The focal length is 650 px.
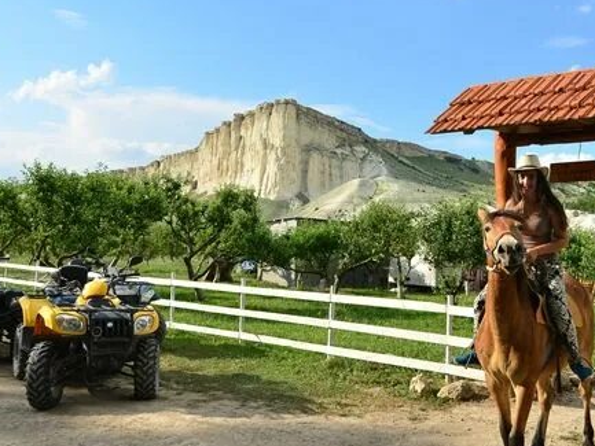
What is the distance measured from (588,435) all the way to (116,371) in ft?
16.8

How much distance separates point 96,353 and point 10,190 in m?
19.1

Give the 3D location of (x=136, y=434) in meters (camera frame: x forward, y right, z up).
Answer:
(6.49, -1.49, -2.00)

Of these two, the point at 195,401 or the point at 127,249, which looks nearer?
the point at 195,401

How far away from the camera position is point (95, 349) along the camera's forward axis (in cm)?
747

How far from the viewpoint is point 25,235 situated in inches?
999

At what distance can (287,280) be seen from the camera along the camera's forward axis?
141 feet

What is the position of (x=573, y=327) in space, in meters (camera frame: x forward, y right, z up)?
(5.15, 2.28, -0.87)

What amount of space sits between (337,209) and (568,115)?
177 feet

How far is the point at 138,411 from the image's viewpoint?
7399mm

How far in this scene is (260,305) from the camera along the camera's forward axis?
70.3 feet

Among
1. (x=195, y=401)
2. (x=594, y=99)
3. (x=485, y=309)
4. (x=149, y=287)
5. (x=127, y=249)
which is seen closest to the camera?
(x=485, y=309)

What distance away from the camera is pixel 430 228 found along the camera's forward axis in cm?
2960

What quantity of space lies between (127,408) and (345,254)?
25578 millimetres

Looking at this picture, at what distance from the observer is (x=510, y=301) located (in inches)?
177

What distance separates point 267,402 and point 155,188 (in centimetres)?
1542

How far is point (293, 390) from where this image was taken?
334 inches

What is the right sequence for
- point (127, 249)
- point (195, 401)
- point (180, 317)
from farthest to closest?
point (127, 249)
point (180, 317)
point (195, 401)

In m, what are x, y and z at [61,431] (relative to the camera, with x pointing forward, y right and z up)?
(6.58, -2.19, -1.97)

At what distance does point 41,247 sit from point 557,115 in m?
20.1

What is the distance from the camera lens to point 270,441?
6.27 metres

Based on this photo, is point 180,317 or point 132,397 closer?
point 132,397

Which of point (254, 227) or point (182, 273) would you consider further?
point (182, 273)
